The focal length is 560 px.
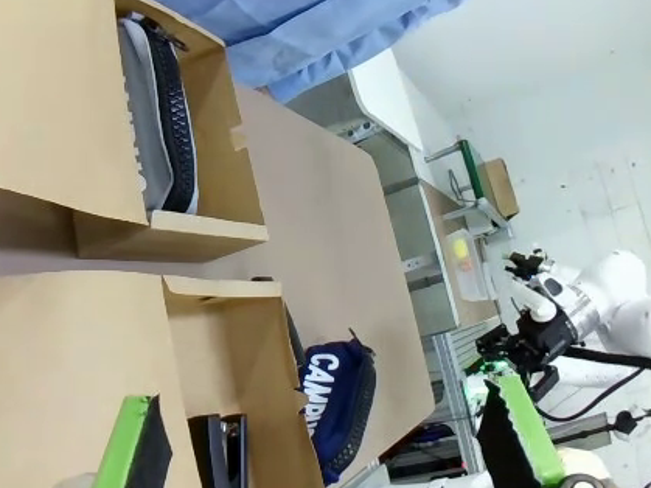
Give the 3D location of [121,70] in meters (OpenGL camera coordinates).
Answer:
(-0.170, 0.147, -0.437)

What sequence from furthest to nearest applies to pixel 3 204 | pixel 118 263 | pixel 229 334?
pixel 229 334 → pixel 118 263 → pixel 3 204

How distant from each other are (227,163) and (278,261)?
0.628 feet

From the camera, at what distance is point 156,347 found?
0.383m

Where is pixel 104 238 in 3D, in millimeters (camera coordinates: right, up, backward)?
(-181, 5, -439)

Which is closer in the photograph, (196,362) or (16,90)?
(16,90)

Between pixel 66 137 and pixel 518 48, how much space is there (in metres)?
3.166

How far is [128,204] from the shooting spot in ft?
1.270

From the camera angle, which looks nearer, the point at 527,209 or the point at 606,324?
the point at 606,324

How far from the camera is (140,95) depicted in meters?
0.455

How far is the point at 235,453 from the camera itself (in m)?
0.522

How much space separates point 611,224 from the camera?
3005 millimetres

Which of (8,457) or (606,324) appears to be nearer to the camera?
(8,457)

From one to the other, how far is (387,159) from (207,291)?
2.301 meters

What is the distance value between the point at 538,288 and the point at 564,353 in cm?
11.4

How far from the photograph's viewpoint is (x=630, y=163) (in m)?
3.007

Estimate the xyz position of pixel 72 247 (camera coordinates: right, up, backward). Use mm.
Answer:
(-212, -3, -441)

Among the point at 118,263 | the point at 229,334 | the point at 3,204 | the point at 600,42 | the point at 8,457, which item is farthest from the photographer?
the point at 600,42

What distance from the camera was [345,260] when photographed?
3.138ft

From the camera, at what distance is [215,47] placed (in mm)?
613

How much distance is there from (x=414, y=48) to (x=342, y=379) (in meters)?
2.613

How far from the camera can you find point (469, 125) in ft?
11.432

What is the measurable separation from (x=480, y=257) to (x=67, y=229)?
7.188 ft
